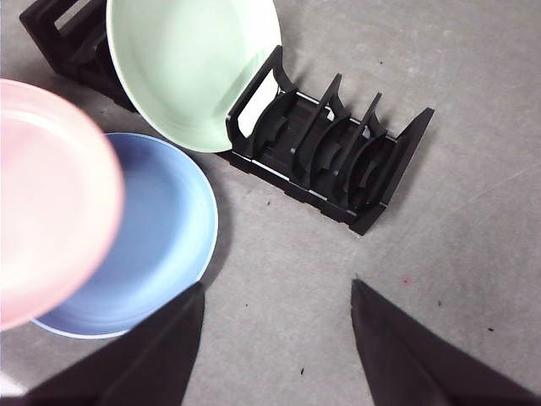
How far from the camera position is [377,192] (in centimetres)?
34.8

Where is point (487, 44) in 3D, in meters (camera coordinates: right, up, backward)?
(0.276, 0.207, -0.503)

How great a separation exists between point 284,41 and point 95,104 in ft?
0.79

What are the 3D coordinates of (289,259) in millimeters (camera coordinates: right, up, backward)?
(12, -57, -379)

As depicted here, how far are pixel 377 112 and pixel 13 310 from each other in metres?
0.40

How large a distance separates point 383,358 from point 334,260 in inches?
11.45

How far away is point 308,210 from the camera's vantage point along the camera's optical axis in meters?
0.40

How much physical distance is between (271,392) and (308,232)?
0.15 m

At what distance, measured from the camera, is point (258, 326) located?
0.35 metres

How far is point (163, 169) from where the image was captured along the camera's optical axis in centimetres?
39.6

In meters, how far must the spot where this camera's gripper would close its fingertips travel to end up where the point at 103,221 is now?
0.25

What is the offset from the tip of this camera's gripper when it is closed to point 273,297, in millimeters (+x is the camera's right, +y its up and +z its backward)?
(-5, -62, -241)

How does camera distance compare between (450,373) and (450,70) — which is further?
(450,70)

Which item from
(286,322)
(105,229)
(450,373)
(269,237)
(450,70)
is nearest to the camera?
(450,373)

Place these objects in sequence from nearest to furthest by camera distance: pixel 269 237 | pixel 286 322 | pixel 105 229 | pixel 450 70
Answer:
pixel 105 229, pixel 286 322, pixel 269 237, pixel 450 70

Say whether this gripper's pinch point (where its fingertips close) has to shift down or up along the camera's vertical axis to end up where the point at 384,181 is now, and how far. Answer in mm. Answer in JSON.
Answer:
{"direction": "up", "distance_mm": 48}

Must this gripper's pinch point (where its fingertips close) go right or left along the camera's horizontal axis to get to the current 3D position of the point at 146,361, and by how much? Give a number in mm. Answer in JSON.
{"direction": "left", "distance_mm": 28}

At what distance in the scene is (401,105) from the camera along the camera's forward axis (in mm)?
458

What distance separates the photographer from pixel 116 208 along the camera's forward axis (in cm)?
32.2

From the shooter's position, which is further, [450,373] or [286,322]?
[286,322]

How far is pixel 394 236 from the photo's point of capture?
0.39m

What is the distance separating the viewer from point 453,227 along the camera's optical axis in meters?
0.40

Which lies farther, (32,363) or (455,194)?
(455,194)

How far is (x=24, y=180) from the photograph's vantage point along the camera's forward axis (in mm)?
325

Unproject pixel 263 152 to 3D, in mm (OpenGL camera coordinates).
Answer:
(-15, 53, -412)

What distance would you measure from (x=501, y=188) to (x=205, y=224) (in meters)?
0.32

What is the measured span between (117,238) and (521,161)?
447mm
